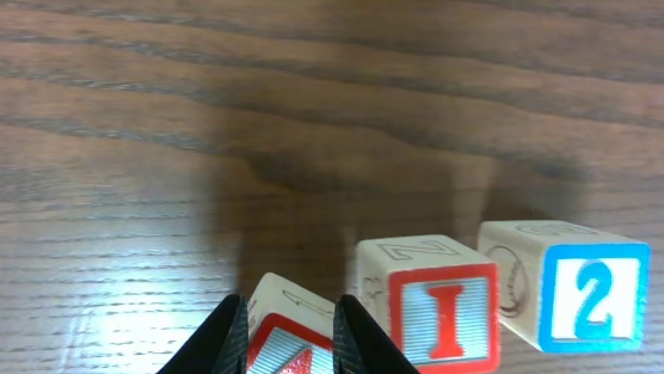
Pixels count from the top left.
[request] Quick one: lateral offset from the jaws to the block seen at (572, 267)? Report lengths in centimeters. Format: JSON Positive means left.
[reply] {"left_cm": -7.4}
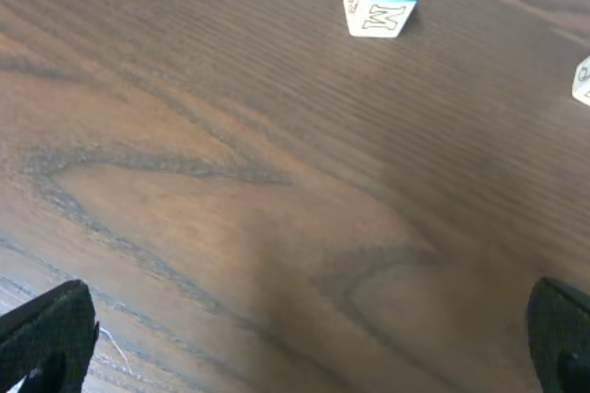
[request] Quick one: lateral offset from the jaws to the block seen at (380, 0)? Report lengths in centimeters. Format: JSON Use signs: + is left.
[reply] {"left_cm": -3.9}
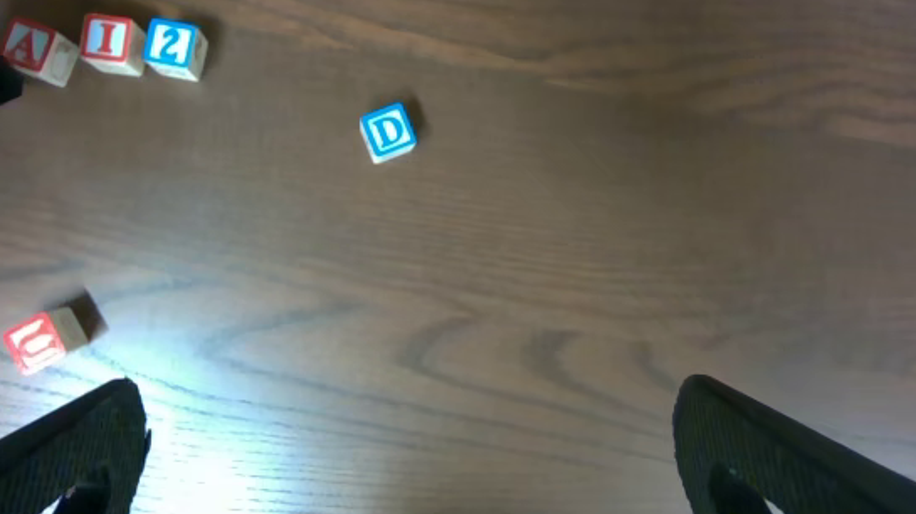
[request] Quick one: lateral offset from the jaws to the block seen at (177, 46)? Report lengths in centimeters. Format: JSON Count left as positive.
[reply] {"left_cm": 14.8}
